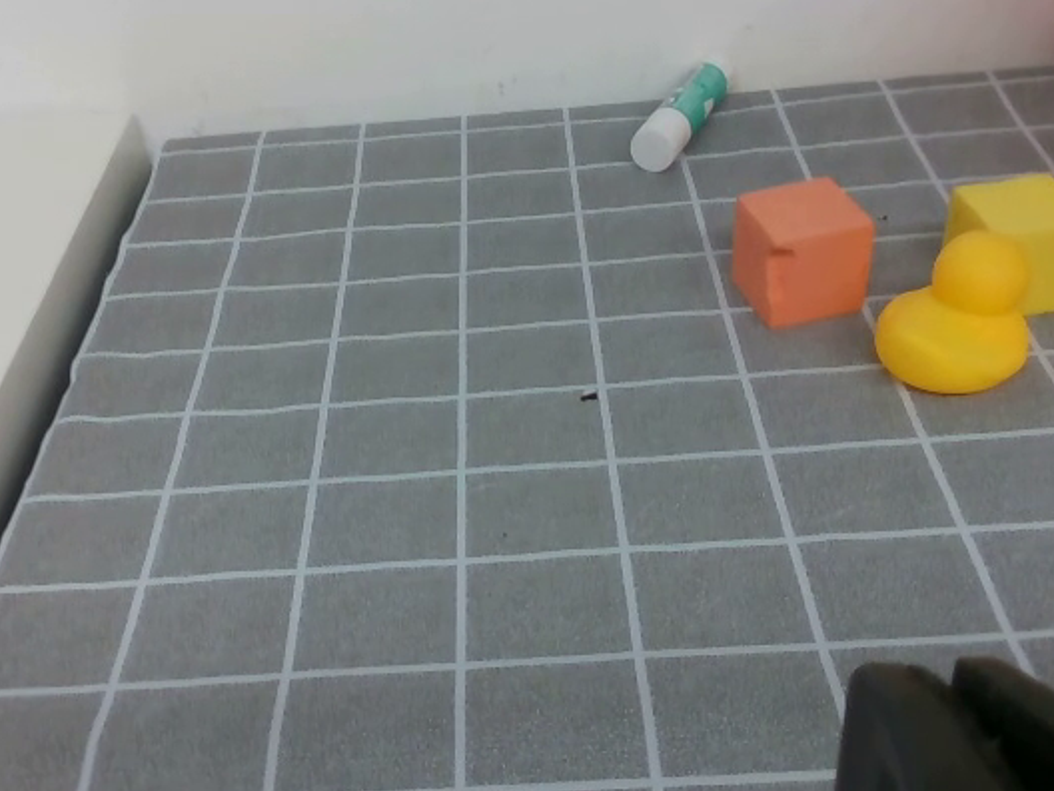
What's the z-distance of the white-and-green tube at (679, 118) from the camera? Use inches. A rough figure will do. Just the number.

23

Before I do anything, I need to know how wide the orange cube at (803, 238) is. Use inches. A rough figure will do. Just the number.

2

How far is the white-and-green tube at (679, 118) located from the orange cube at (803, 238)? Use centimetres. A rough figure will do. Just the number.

16

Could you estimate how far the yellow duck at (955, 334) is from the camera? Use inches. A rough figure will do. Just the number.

16

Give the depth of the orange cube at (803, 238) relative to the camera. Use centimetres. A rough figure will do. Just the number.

44

